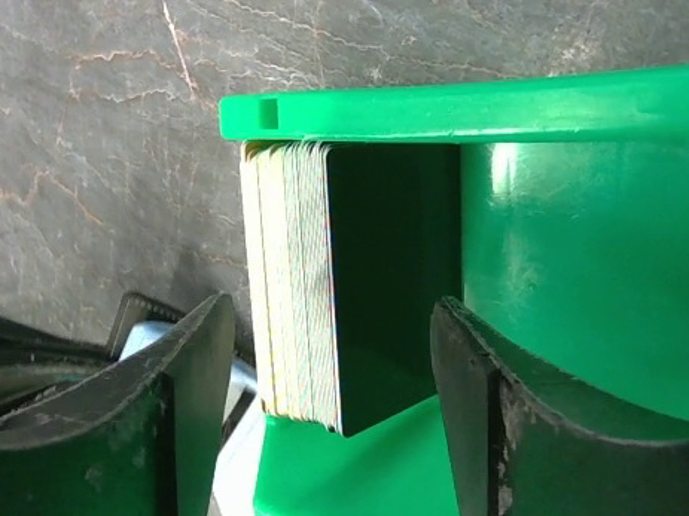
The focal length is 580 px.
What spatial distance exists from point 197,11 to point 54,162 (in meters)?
0.167

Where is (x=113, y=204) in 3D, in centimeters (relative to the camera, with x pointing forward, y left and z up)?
(32.7, 13.1, 3.0)

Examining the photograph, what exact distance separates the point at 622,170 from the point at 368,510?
114 mm

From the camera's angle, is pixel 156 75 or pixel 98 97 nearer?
pixel 156 75

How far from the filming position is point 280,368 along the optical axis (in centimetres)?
17.3

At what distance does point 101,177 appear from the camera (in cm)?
32.8

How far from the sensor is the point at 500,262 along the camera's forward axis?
0.186 meters

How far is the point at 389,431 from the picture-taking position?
185mm

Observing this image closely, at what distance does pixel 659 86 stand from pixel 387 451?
129mm

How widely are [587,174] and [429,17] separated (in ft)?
0.235

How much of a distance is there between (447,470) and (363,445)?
26 mm

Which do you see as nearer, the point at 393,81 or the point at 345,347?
the point at 345,347

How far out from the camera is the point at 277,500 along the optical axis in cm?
16.5

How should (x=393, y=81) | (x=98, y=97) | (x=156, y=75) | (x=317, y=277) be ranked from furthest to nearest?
(x=98, y=97)
(x=156, y=75)
(x=393, y=81)
(x=317, y=277)

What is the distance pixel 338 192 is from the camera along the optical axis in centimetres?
14.8

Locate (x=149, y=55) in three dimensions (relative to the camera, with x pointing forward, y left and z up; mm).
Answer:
(277, 94, 98)

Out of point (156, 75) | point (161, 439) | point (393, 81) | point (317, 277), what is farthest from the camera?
point (156, 75)

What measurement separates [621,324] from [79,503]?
150 millimetres

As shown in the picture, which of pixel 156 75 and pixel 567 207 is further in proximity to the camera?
pixel 156 75

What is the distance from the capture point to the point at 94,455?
64 mm

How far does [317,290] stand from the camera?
156 mm

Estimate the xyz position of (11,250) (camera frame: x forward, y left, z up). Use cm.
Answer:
(42.9, 24.8, 0.6)

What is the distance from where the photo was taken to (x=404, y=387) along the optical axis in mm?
178
